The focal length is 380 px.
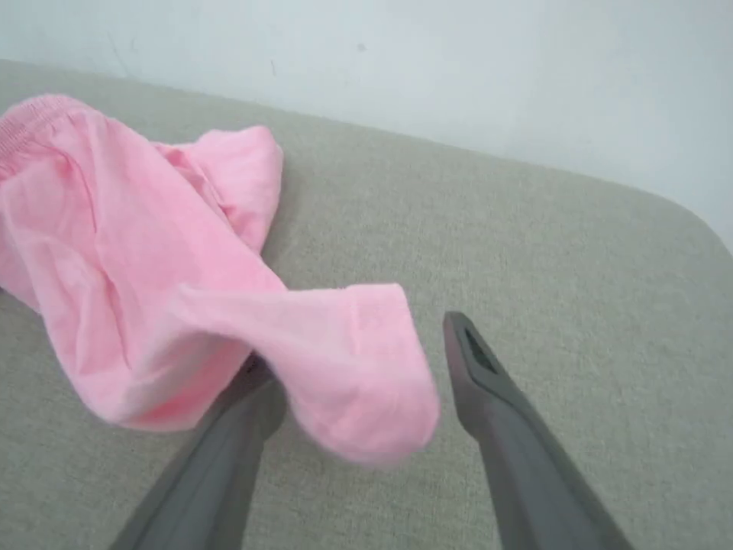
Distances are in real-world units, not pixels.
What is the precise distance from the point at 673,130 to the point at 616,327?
0.363 meters

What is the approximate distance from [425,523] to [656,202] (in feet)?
1.362

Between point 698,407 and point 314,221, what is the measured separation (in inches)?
10.88

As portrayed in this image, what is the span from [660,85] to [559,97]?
10.9 centimetres

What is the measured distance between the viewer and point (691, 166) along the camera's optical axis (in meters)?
0.478

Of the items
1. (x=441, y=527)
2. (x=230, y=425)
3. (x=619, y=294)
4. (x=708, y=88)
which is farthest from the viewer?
(x=708, y=88)

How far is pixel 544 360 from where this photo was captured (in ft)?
0.738

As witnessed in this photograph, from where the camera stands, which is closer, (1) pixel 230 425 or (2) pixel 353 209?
(1) pixel 230 425

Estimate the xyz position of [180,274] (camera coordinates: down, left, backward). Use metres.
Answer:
(0.000, 0.091, -0.185)

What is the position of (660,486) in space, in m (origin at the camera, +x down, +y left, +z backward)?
(0.108, -0.149, -0.185)

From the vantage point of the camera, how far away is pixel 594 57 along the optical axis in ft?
1.383

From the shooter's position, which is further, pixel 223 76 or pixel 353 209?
pixel 223 76

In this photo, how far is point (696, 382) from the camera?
23.2cm

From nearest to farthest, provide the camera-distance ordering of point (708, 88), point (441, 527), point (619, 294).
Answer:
point (441, 527) → point (619, 294) → point (708, 88)

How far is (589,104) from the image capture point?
459mm

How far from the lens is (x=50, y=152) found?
199 mm

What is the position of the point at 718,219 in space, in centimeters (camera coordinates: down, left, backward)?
(-8.0, -50.7, -52.2)

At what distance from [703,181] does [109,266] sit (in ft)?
2.177

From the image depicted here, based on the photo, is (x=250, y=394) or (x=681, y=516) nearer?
(x=250, y=394)

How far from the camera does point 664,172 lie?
19.43 inches

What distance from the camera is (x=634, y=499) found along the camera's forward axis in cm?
17.9

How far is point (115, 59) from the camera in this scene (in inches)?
23.31

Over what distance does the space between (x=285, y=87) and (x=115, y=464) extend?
1.722ft
